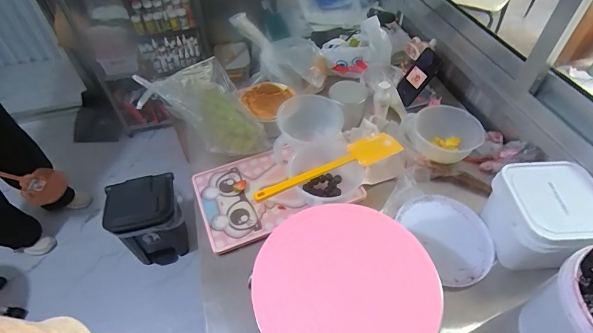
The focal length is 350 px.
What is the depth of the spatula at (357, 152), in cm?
71.0
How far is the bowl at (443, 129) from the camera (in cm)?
84.3
